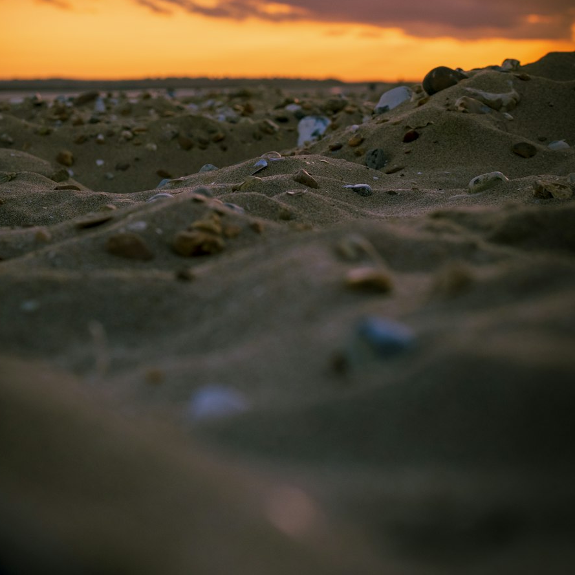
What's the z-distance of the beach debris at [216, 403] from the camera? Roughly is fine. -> Somewhere near 37 cm.
